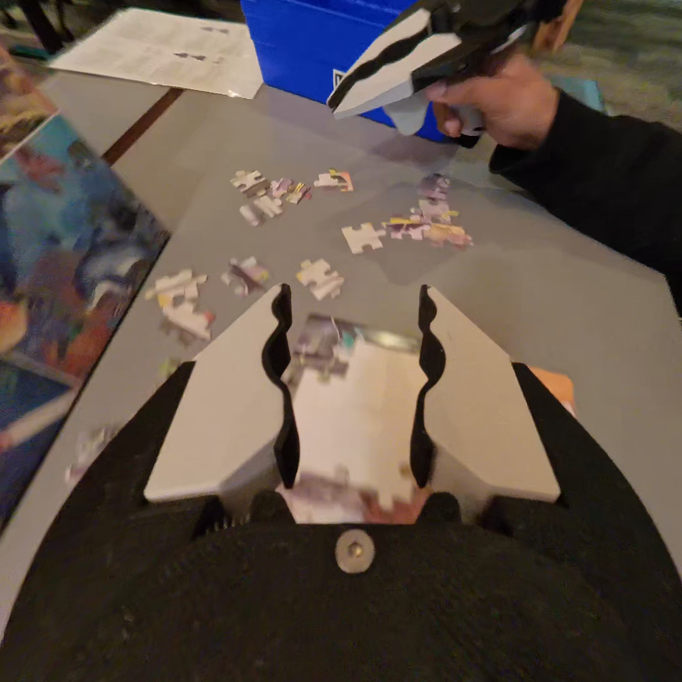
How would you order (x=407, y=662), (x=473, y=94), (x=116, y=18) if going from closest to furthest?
(x=407, y=662) < (x=473, y=94) < (x=116, y=18)

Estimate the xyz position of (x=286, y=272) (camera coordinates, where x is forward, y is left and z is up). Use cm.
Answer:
(30.3, 4.9, 6.3)

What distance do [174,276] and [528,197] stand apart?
1.222 ft

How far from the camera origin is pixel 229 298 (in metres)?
0.290

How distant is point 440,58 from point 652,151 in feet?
0.684

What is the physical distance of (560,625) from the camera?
0.044 metres

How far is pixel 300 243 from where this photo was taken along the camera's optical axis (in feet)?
1.047

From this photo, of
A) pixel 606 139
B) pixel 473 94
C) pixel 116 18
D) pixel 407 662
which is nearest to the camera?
pixel 407 662

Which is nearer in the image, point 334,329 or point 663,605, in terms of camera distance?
point 663,605

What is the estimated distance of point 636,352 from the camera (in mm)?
265

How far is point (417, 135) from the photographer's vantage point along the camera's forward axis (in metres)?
0.404

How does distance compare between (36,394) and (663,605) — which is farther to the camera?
(36,394)

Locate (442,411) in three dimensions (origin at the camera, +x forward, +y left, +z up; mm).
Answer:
(78, -24, -16)

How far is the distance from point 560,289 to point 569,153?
122 millimetres

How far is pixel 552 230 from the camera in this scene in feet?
1.083

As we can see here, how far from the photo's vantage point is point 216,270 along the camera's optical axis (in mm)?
304

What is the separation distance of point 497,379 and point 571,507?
0.033 meters

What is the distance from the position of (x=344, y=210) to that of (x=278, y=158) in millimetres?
114

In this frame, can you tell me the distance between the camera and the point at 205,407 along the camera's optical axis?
0.081m

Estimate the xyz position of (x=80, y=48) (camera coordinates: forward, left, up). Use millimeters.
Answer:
(483, 375, 424)

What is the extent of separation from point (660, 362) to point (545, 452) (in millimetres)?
293

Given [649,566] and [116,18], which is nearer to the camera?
[649,566]

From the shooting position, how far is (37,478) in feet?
0.744
